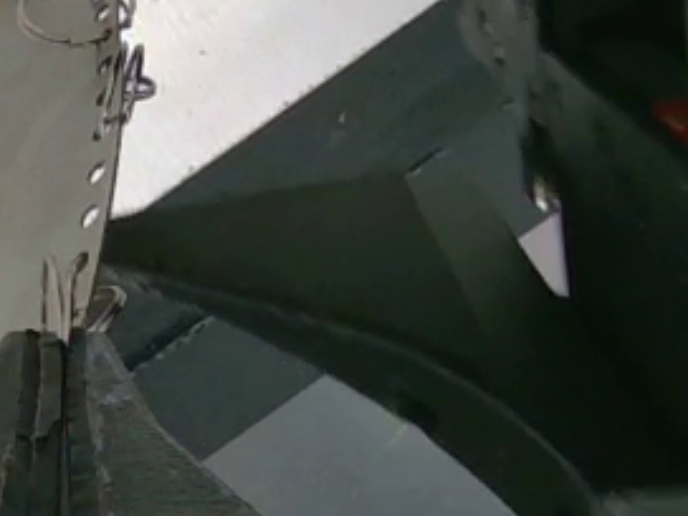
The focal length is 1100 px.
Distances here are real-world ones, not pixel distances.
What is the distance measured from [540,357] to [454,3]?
1.004 feet

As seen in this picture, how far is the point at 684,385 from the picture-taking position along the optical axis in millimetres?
140

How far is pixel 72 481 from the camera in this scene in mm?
90

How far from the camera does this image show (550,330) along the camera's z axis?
16.0 centimetres

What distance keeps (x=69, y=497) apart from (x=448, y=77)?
1.257 ft

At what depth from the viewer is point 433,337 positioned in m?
0.158

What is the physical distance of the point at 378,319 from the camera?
6.42 inches

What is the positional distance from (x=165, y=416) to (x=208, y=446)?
29mm

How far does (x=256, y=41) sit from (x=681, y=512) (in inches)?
11.66

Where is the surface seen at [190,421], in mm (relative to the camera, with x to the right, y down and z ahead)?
(-66, 69, 469)

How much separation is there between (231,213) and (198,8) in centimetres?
20.7

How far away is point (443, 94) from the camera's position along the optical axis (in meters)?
0.456

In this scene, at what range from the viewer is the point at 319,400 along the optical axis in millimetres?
500

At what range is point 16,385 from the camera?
0.362 feet

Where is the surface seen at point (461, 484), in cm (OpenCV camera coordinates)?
(5.4, 11.1, 57.3)

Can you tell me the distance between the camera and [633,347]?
0.500ft

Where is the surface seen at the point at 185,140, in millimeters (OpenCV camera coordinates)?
(-59, -44, 407)
